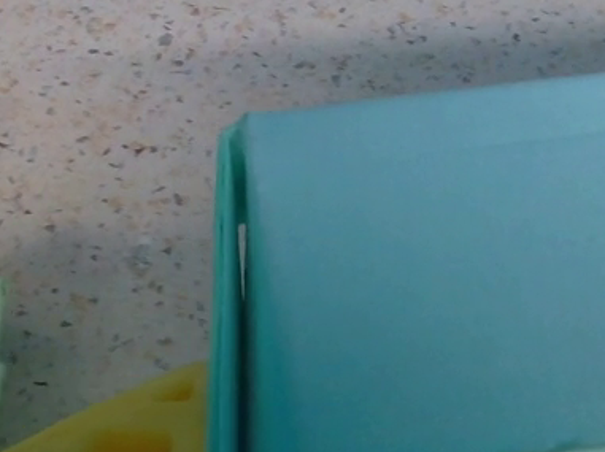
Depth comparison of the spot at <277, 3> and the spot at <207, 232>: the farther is the spot at <277, 3>.
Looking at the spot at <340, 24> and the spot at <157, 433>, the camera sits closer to the spot at <157, 433>.
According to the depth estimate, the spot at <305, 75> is 7.4 in from the camera.
